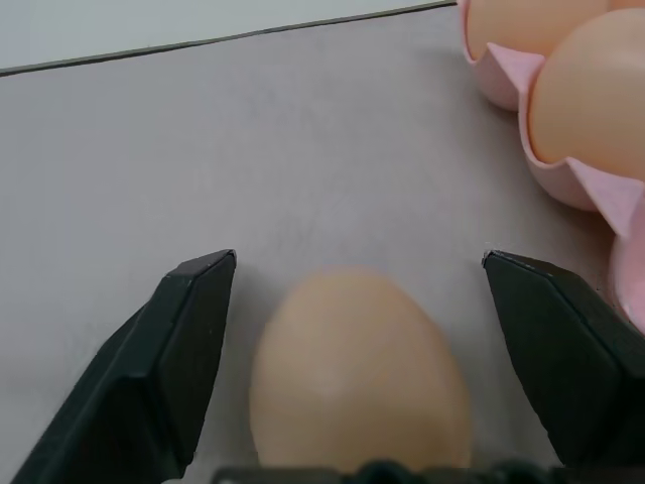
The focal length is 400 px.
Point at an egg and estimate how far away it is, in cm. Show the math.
Pixel: (357, 382)
Edge pixels: (252, 371), (457, 368)
Span in the image = sqrt((457 - 252)^2 + (371 - 368)^2) = 205 px
Physical span: about 4.0 cm
Depth = focal length * physical span / span in the image = 400 * 4.0 / 205 = 7.8 cm
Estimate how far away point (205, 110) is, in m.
0.141
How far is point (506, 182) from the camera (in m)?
0.121
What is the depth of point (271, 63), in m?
0.156
